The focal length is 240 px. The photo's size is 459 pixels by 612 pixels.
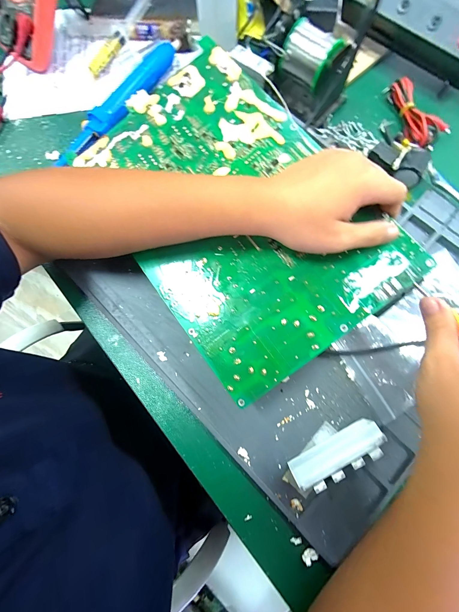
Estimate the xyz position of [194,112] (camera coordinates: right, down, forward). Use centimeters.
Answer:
(-3.9, -21.4, 26.6)

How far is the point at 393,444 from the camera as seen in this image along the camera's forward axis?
0.245 m

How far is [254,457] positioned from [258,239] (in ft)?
0.716

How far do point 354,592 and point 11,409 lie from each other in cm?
32.0

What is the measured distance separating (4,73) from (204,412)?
0.556 metres

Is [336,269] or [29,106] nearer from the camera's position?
[336,269]

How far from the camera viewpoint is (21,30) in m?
0.328

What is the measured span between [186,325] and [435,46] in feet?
1.517

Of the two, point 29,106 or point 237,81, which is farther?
point 29,106

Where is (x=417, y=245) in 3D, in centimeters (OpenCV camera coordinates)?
(16.8, -5.4, 21.5)

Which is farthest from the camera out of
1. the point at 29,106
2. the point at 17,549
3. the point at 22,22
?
the point at 29,106

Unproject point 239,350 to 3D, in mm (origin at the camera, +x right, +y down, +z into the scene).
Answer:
(10, 43, 230)

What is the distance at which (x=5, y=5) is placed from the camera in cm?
32.7

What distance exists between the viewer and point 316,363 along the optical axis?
0.861 ft

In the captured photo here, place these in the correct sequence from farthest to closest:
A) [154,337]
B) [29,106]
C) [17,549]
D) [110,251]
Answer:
1. [29,106]
2. [154,337]
3. [110,251]
4. [17,549]

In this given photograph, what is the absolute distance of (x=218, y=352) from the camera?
0.232 m

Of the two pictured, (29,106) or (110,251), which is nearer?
(110,251)

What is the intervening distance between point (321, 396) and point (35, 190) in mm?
335

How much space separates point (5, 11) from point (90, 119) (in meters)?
0.208

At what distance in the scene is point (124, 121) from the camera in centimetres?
27.9

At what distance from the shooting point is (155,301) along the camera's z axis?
280 millimetres

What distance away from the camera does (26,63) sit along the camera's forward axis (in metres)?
0.354

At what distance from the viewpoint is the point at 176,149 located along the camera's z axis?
0.265 metres
